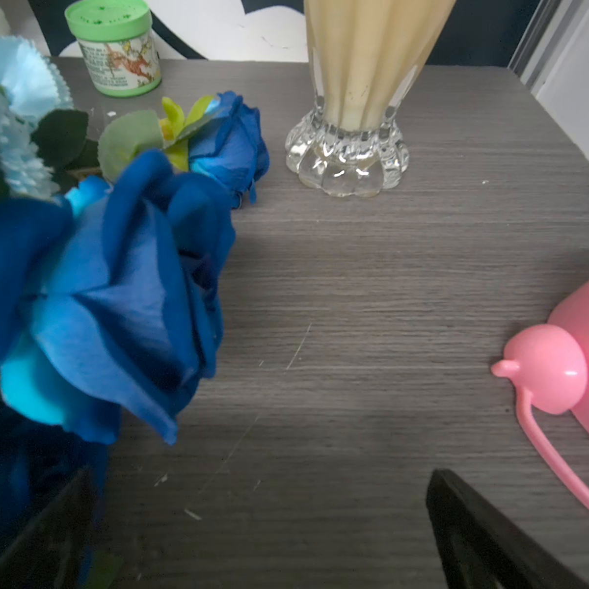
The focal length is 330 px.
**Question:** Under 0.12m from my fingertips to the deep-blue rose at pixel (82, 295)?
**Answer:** Yes

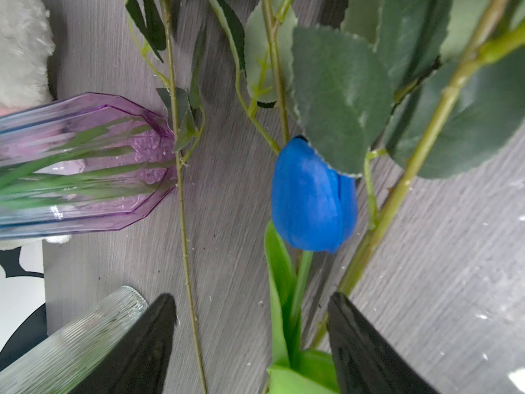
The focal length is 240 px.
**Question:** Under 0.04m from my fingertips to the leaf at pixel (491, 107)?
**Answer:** No

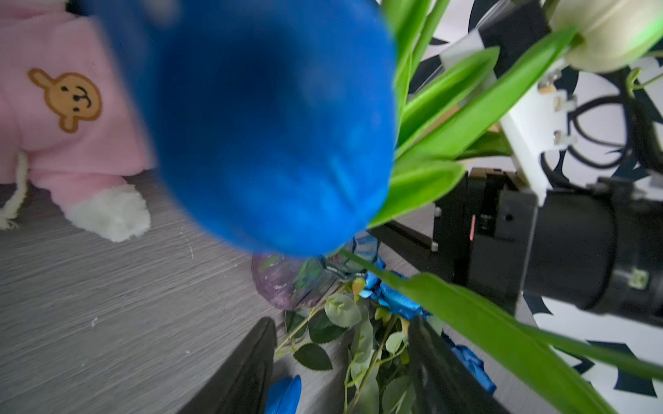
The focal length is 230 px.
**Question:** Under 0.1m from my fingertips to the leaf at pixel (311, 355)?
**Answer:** No

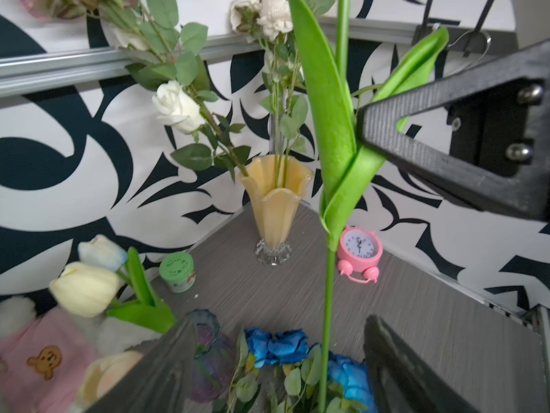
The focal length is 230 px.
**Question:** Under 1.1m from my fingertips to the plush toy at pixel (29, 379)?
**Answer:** Yes

